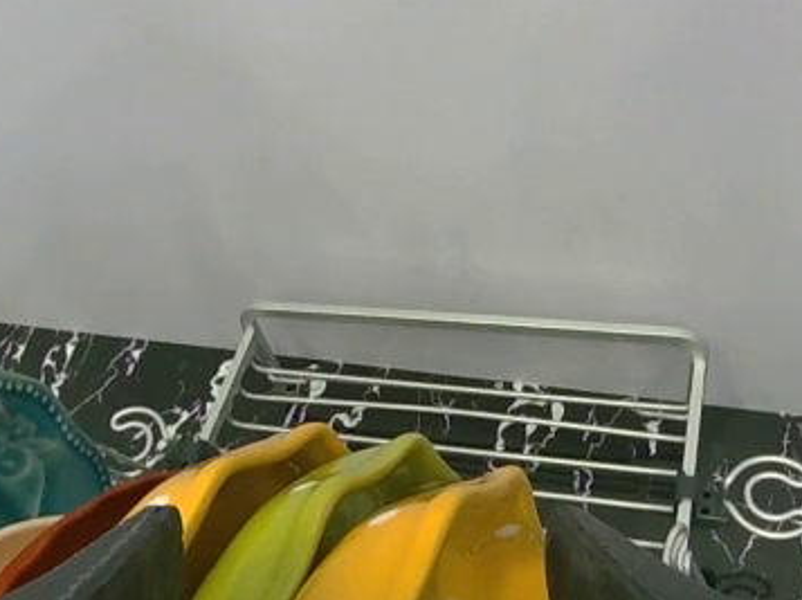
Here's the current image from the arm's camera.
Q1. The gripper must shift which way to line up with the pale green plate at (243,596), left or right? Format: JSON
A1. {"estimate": "left"}

